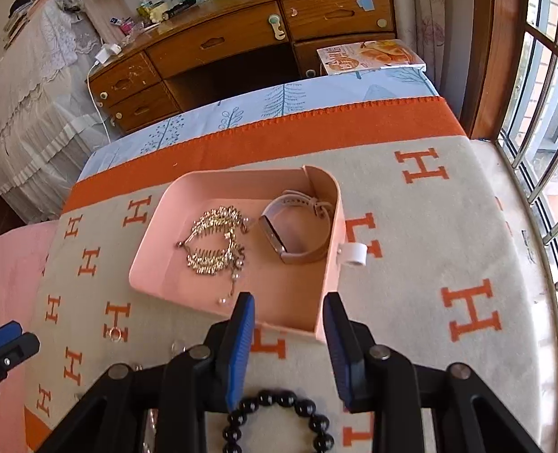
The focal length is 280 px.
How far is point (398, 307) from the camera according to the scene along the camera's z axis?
18.9 cm

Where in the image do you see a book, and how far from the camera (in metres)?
(372, 55), 0.553 metres

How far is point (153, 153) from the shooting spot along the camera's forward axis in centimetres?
39.4

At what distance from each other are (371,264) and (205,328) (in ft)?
0.503

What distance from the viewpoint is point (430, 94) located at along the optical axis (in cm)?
29.5

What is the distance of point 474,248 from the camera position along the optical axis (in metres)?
0.189

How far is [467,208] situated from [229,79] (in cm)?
107.6

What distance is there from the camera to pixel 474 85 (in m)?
0.526

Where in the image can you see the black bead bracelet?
(278, 440)

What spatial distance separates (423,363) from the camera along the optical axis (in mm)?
162

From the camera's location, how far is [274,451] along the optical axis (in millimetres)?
157

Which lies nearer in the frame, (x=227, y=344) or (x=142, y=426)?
(x=142, y=426)

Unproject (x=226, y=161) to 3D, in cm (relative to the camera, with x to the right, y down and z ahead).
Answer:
(-6.5, -7.9, 32.7)

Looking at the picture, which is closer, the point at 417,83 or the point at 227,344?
the point at 227,344

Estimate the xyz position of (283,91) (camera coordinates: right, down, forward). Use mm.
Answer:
(5, -202, 379)

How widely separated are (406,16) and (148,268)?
0.904 metres

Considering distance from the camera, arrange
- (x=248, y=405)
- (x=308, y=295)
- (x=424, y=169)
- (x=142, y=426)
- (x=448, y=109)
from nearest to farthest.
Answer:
(x=142, y=426) < (x=248, y=405) < (x=308, y=295) < (x=424, y=169) < (x=448, y=109)

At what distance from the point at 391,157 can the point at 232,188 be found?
6.49 inches

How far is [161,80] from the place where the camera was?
0.864m
